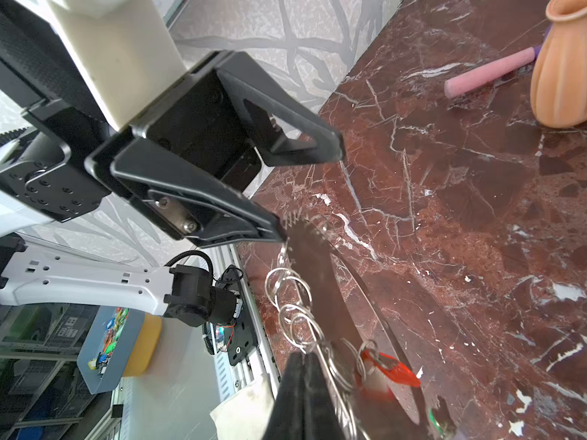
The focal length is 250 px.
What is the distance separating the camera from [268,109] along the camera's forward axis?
128 millimetres

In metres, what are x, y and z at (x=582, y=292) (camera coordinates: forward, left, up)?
(0.218, -0.264, -0.062)

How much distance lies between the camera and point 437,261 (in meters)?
0.307

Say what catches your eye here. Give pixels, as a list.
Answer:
- keyring (318, 331)

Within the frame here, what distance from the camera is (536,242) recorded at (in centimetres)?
25.2

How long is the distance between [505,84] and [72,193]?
0.513m

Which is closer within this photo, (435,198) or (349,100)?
(435,198)

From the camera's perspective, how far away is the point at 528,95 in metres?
0.313

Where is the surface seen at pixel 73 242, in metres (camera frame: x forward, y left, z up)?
(0.653, 0.565, -0.054)

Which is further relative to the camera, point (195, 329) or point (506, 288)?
point (195, 329)

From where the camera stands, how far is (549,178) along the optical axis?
0.266 meters

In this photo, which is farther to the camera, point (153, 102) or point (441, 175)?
point (441, 175)

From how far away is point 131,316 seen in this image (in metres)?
0.619

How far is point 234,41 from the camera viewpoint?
55.9 centimetres

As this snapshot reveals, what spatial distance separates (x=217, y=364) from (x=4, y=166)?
1.435 feet

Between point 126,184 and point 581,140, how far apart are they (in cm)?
42.0

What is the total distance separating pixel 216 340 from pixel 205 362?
0.156 ft

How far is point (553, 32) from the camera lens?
218 mm
